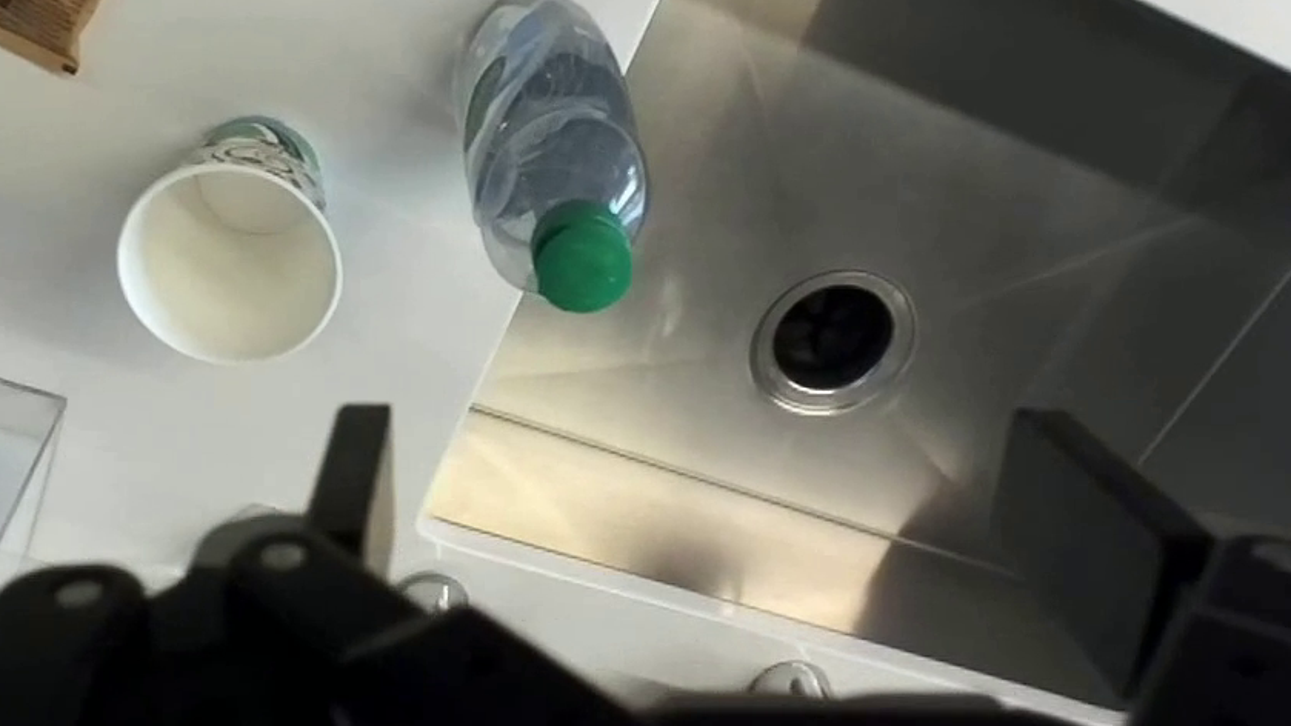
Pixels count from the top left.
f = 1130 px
estimated width of the green lid (cm): 2.9
spatial distance the green lid at (585, 266) to the paper cup at (230, 263) (cm): 24.2
farther from viewpoint the paper cup vs the bottle: paper cup
